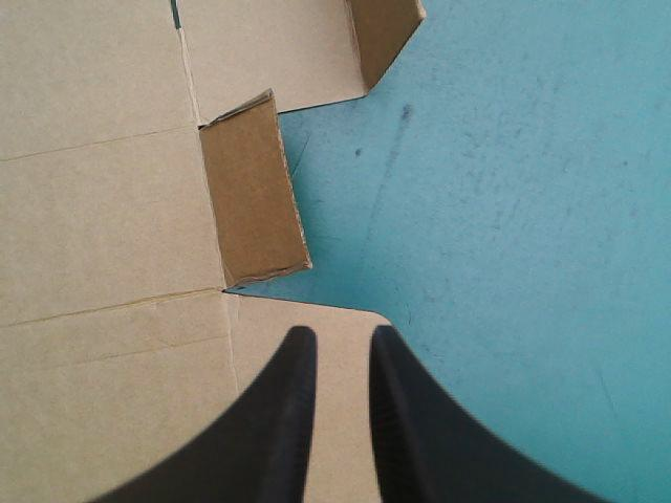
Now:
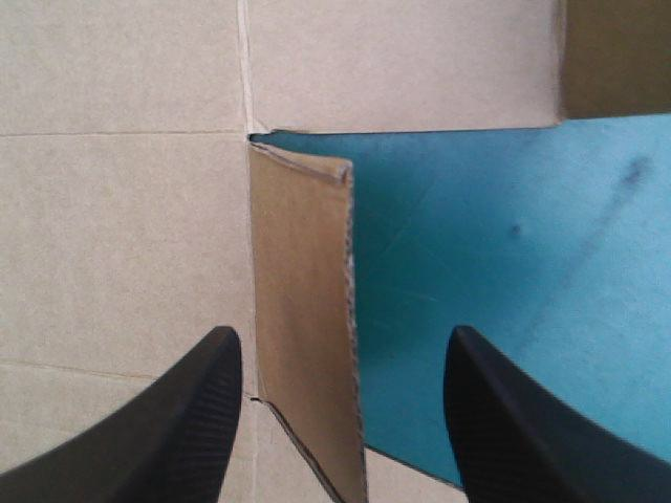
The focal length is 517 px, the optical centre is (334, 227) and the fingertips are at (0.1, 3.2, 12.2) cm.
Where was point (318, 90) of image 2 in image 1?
[237, 96]
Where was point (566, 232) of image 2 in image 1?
[381, 148]
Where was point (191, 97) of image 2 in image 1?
[158, 111]
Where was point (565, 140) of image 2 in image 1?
[371, 102]
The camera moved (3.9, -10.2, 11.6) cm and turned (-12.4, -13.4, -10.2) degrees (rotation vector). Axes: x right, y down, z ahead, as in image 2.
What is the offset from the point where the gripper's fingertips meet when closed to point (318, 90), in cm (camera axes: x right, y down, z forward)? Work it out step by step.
Same point in image 1: (237, 96)
Lens distortion: small
Corrected for the turn = (237, 96) rotated by (12.4, 13.4, 10.2) degrees = (393, -35)
Disparity in y = -35 − 90 = -125 px
Pixels from centre = -35 − 227 = -262 px
Depth = (focal length × move down − pixels from centre × move ahead) ÷ disparity = (517 × (-10.2) − (-262) × 11.6) ÷ (-125) = (-5273.4 − (-3039.2)) ÷ (-125) = -2234.2 ÷ (-125) = 17.9 cm
Right of the camera = (x − centre x) × depth ÷ focal length = (318 − 334) × 17.9 ÷ 517 = -0.6 cm
Down from the camera = (y − centre y) × depth ÷ focal length = (90 − 227) × 17.9 ÷ 517 = -4.7 cm
Offset = (right, down, depth) − fingertips = (-0.6, -4.7, 17.9) − (0.1, 3.2, 12.2) = (-0.7, -7.9, 5.7) cm
Would the fingertips close on that exact spot? no
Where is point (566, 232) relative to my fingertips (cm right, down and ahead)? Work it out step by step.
Same point in image 1: (381, 148)
Lens distortion: small
Corrected for the turn = (381, 148) rotated by (12.4, 13.4, 10.2) degrees = (540, 42)
Disparity in y = 42 − 232 = -190 px
Pixels from centre = 42 − 227 = -185 px
Depth = (focal length × move down − pixels from centre × move ahead) ÷ disparity = (517 × (-10.2) − (-185) × 11.6) ÷ (-190) = (-5273.4 − (-2146)) ÷ (-190) = -3127.4 ÷ (-190) = 16.5 cm
Right of the camera = (x − centre x) × depth ÷ focal length = (566 − 334) × 16.5 ÷ 517 = 7.4 cm
Down from the camera = (y − centre y) × depth ÷ focal length = (232 − 227) × 16.5 ÷ 517 = 0.2 cm
Offset = (right, down, depth) − fingertips = (7.4, 0.2, 16.5) − (0.1, 3.2, 12.2) = (7.3, -3.0, 4.3) cm
Would the fingertips close on that exact spot? no
